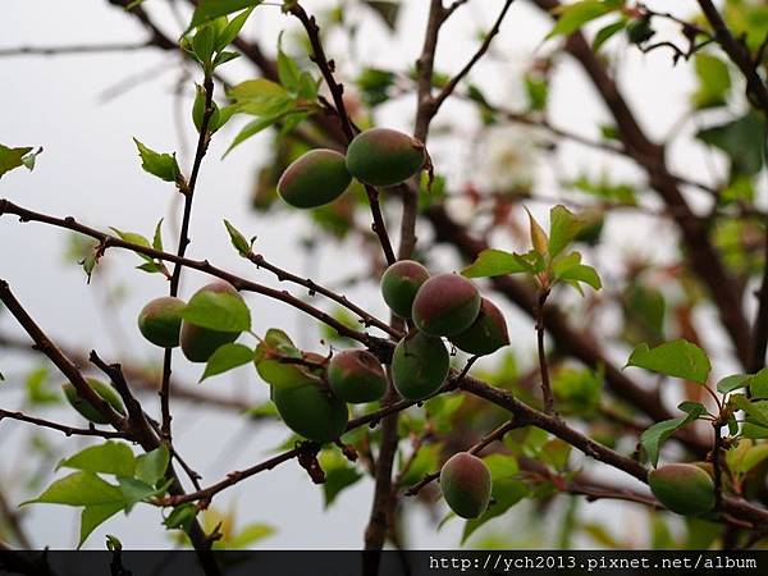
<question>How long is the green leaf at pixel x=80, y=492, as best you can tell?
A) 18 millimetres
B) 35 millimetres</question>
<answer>B</answer>
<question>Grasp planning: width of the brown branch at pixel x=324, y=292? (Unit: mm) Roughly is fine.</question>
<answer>3 millimetres</answer>
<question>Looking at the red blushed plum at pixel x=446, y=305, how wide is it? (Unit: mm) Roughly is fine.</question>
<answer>25 millimetres</answer>
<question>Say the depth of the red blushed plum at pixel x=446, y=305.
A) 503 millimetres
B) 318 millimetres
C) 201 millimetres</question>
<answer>A</answer>
